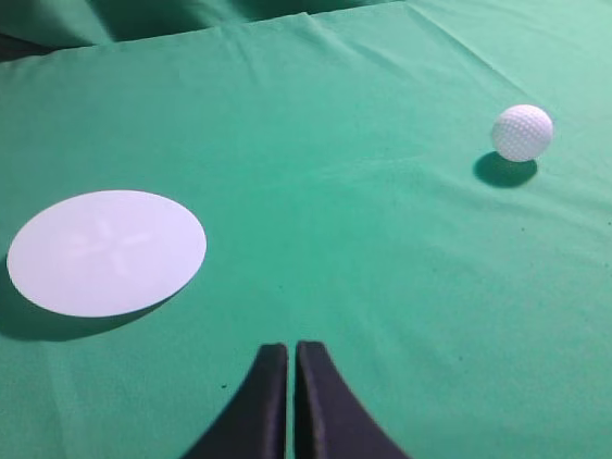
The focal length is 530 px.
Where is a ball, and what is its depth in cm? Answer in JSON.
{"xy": [524, 129], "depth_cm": 36.7}
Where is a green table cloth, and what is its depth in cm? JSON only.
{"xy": [461, 277], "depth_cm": 30.8}
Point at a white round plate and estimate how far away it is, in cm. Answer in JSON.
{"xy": [108, 252], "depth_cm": 33.6}
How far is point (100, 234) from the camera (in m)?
0.348
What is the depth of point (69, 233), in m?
0.347
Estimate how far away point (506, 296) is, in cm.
29.6
